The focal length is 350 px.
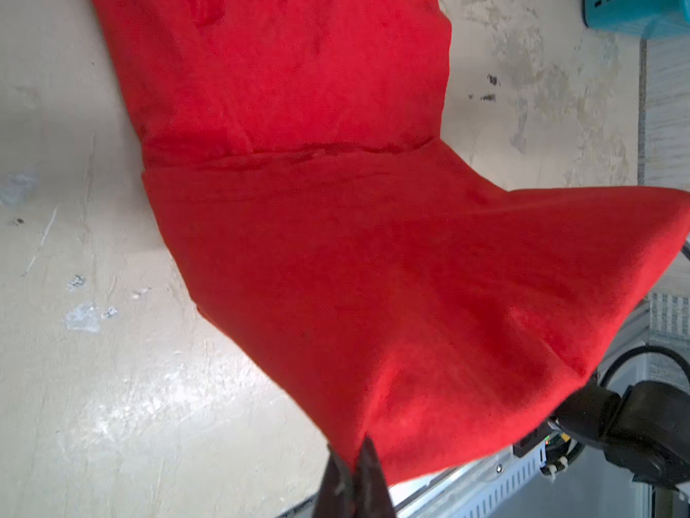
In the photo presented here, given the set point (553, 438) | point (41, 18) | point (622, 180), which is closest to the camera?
point (41, 18)

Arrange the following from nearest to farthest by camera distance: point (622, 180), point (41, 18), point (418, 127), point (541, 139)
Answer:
point (41, 18), point (418, 127), point (541, 139), point (622, 180)

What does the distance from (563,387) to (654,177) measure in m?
0.65

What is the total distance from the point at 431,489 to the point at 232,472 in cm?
21.4

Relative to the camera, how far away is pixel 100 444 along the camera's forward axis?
20.7cm

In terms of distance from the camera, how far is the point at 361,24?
0.26 m

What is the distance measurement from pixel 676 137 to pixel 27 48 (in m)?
0.78

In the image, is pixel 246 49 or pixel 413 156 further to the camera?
pixel 413 156

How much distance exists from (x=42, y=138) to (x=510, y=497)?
0.55 m

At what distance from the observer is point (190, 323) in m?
0.23

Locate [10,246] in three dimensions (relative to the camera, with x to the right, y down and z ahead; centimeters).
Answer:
(-17.1, -0.6, 18.0)

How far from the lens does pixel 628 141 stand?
0.52 m

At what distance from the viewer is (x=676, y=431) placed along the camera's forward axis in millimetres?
332

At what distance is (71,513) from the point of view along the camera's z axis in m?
0.20

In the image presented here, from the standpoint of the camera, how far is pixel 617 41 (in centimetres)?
47.4

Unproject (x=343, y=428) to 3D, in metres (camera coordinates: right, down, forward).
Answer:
(0.000, 0.041, 0.089)

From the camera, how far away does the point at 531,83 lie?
383 millimetres

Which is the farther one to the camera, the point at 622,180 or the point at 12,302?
the point at 622,180

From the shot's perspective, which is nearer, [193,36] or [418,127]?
[193,36]

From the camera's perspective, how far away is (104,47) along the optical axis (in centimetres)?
19.2

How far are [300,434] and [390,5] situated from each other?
1.048 ft

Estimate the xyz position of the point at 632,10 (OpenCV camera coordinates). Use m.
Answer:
(0.317, -0.256, 0.371)

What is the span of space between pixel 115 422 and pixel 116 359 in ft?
0.12
